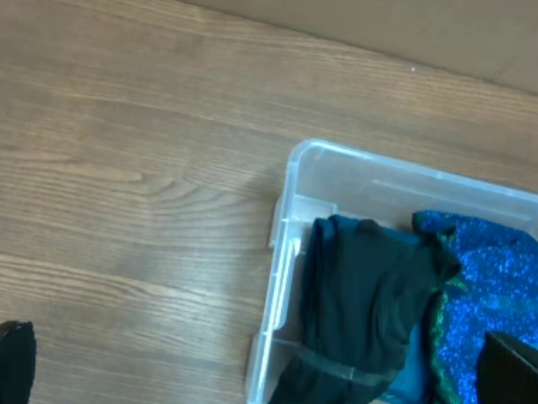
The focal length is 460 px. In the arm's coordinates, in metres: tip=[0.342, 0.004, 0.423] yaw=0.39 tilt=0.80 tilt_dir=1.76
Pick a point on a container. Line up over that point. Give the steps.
Container: at (356, 184)
Going straight down, the gripper lands at: (172, 340)
Offset right in the picture ≈ 0.184 m
Offset up in the picture ≈ 0.164 m
Picture right, in the arm's axes = (cos(yaw), sin(yaw)) = (cos(0.39), sin(0.39)) = (0.925, 0.380)
Picture up, in the arm's axes = (-sin(yaw), cos(yaw)) = (-0.380, 0.925)
Move = offset right * picture right + offset up * picture up = 0.184 * (0.925, 0.380) + 0.164 * (-0.380, 0.925) = (0.108, 0.222) m
Target = tip + move = (0.342, 0.004) + (0.108, 0.222) = (0.450, 0.226) m
Length of the move = sqrt(0.108^2 + 0.222^2) = 0.247 m
Lined up already (within 0.02 m)? 0.247 >= 0.02, so no
